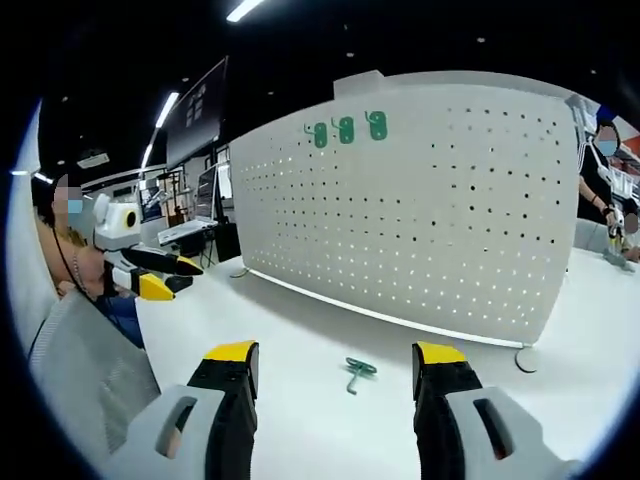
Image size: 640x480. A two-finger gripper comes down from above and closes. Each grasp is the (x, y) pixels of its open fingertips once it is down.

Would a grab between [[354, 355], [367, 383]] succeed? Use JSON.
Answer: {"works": true}

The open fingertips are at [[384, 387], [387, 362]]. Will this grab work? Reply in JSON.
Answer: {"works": false, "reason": "misses"}

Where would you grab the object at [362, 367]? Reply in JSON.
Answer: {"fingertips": [[355, 357], [363, 383]]}

